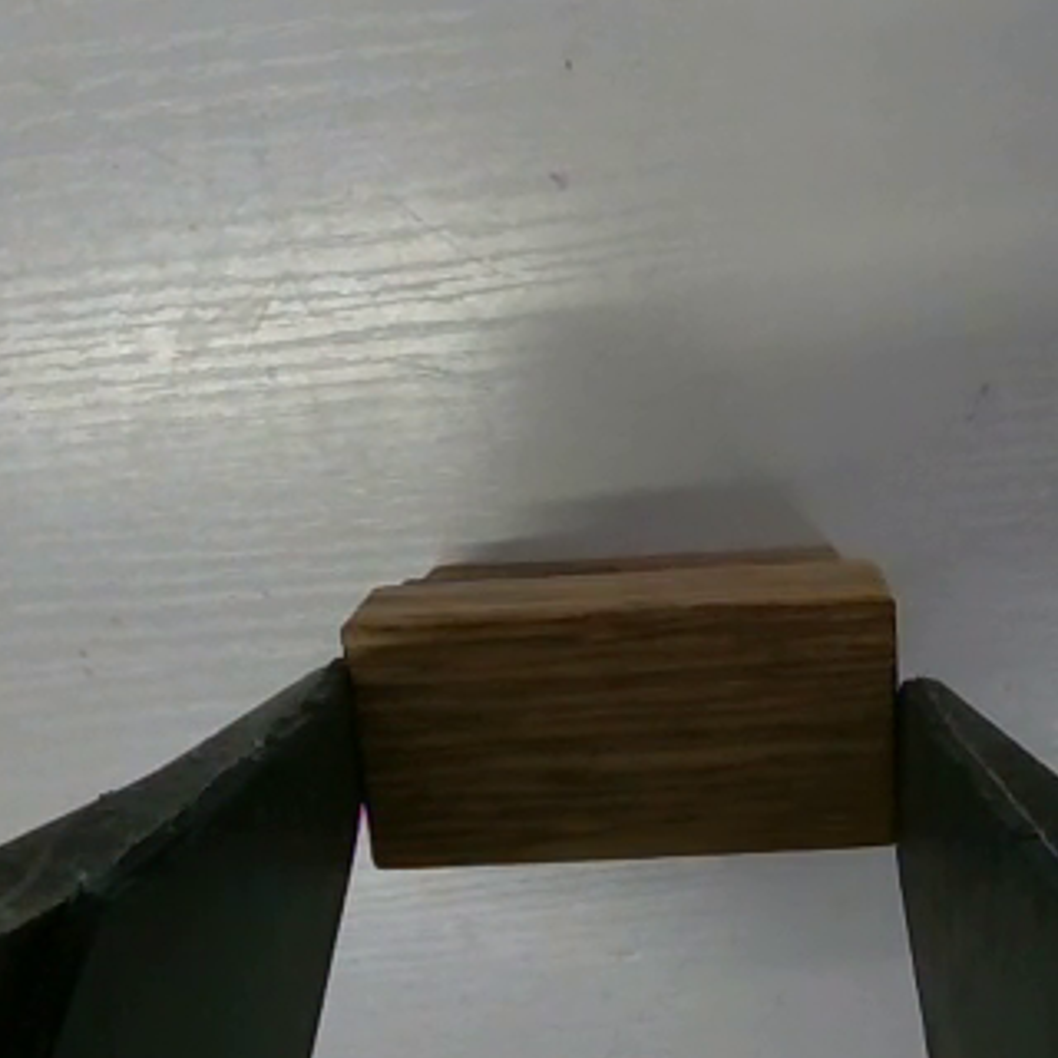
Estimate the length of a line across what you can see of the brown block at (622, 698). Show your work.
Real size ≈ 3.5 cm
Opposite edges: (616, 562), (631, 859)
Size in the image = √((631 - 616)² + (859 - 562)²) = 297 px
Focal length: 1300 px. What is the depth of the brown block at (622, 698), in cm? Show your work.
Distance from the camera = focal length · real size / size in the image = 1300 · 3.5 / 297 = 15.3 cm
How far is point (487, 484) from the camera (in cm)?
18.7
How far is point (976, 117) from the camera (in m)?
0.17
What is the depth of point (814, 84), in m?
0.17
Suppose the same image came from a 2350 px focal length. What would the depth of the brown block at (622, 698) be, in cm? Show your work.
Distance from the camera = focal length · real size / size in the image = 2350 · 3.5 / 297 = 27.7 cm
